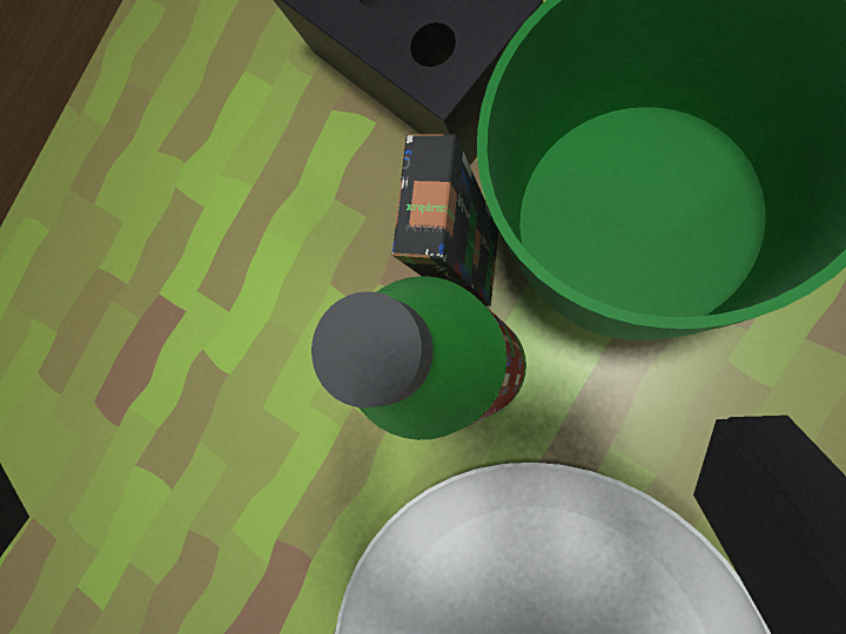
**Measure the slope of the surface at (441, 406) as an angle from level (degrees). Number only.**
67

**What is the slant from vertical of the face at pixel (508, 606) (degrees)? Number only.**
90

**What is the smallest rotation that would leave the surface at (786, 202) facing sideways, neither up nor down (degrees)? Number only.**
3

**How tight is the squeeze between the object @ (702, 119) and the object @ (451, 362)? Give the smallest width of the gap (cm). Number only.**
2.1

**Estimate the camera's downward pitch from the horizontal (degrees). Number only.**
75

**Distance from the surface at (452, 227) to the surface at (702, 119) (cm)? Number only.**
18.4

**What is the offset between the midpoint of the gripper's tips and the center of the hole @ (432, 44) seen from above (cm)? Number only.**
18.0

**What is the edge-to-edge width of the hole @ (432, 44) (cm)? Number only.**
2.3

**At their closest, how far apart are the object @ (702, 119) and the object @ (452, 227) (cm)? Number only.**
0.5

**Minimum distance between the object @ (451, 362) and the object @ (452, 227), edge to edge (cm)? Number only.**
0.6

